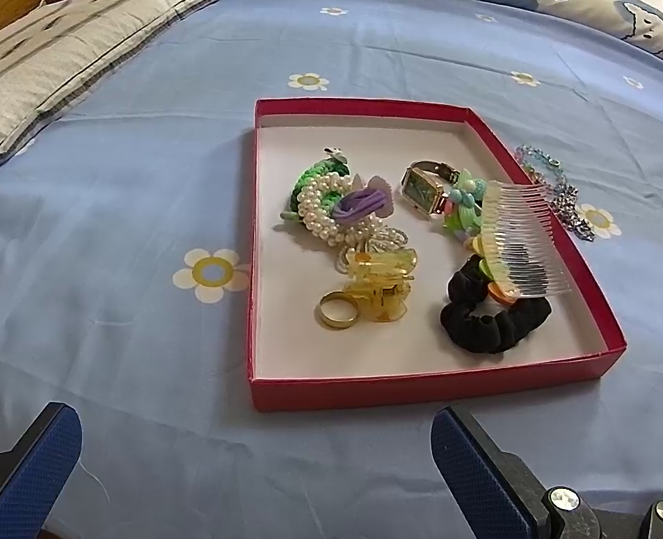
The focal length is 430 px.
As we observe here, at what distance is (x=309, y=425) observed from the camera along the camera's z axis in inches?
7.62

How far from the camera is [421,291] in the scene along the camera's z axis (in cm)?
25.8

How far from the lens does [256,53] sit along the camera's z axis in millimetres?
522

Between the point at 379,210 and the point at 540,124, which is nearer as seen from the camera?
the point at 379,210

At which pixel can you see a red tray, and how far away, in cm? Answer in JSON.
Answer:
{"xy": [421, 386], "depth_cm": 19.1}

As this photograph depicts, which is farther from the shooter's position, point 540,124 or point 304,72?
point 304,72

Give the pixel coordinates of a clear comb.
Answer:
[523, 238]

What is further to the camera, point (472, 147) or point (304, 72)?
point (304, 72)

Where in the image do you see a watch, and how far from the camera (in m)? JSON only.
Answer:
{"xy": [424, 184], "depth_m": 0.305}

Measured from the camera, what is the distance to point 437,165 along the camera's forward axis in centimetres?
34.6

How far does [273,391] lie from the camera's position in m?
0.18

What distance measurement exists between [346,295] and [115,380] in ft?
0.45

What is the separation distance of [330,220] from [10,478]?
0.23 m

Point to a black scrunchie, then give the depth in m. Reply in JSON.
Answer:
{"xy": [492, 319], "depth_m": 0.219}

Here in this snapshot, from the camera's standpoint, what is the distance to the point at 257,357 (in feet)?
0.71

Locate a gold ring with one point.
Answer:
(336,309)

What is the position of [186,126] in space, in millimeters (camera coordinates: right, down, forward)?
(-138, -142, 387)

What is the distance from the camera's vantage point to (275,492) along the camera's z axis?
174mm

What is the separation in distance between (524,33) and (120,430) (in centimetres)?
90.4

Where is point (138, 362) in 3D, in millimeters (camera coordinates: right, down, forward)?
(-102, 50, 209)

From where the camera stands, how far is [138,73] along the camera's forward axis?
1.582 feet

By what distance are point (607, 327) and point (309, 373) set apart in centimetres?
18.2

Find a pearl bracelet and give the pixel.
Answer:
[332, 207]
